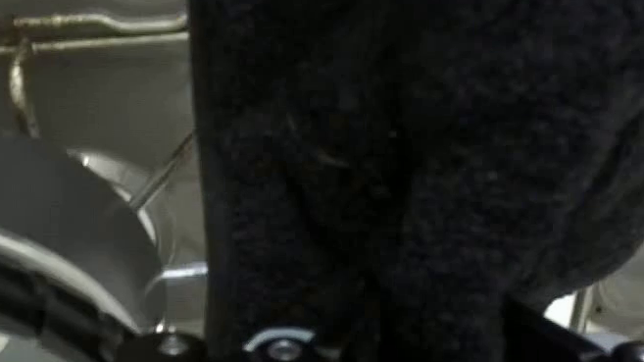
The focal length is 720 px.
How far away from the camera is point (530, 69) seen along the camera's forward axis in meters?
0.13

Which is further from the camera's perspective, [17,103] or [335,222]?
[17,103]

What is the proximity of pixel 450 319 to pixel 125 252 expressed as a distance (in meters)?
0.17

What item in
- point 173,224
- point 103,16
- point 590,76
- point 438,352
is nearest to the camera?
point 590,76

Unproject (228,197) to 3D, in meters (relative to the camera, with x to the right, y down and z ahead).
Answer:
(-0.019, 0.004, 0.148)

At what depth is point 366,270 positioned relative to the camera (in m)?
0.15

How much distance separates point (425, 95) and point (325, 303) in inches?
1.92

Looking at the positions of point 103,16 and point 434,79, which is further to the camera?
point 103,16

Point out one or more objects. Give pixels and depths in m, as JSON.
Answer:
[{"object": "black potholder", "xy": [443, 121], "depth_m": 0.136}]

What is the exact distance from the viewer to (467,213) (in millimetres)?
141

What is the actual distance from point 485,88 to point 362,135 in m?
0.02

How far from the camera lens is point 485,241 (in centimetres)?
14.2

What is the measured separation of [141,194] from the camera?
37.0cm

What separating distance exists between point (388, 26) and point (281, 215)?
0.140 ft

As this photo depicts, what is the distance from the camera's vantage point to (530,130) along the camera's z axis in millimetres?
135

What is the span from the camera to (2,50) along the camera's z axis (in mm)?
322

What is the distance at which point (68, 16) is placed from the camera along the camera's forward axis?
0.32m

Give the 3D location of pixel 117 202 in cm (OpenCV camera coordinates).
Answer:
(-8.8, 0.9, 30.6)
